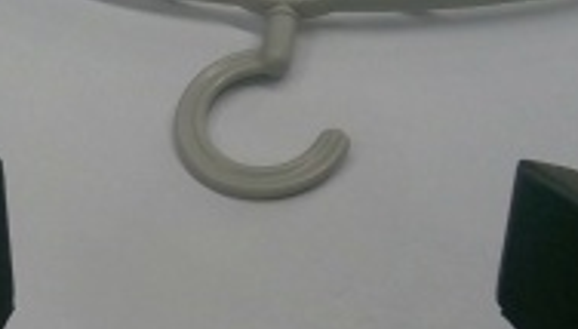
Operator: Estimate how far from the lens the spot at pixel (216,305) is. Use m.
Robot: 0.206 metres
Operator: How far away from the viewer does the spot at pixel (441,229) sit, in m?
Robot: 0.225 metres
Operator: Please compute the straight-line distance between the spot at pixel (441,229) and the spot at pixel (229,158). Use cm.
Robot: 7.5 centimetres
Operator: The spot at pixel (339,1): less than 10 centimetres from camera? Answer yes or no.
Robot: no
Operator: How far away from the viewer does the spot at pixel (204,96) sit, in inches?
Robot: 10.0 inches
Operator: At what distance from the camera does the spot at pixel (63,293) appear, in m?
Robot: 0.206 metres
